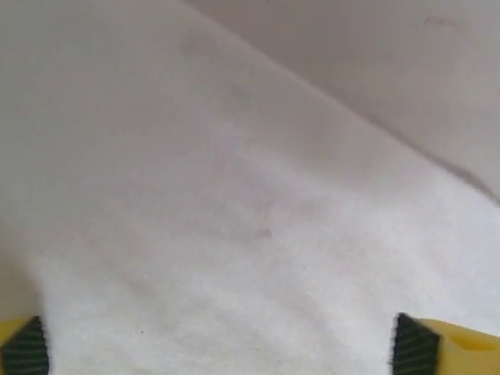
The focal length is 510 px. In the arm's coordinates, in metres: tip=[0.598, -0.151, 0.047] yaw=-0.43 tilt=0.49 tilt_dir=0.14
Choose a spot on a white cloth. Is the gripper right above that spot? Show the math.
White cloth: pixel (223, 239)
Going straight down, the gripper lands at: (185, 303)
Offset right in the image ≈ 0.008 m
Offset up in the image ≈ 0.013 m
Image right, in the arm's axes = (cos(yaw), sin(yaw)) = (cos(-0.43), sin(-0.43)) = (0.909, -0.417)
Image up, in the arm's axes = (-sin(yaw), cos(yaw)) = (0.417, 0.909)
Move = offset right × image right + offset up × image up = 0.008 × (0.909, -0.417) + 0.013 × (0.417, 0.909) = (0.013, 0.008) m
Target = tip + move = (0.598, -0.151) + (0.013, 0.008) = (0.611, -0.143) m
Distance to move = √(0.013² + 0.008²) = 0.015 m
Lined up (within 0.02 m)? 0.015 < 0.02, so yes
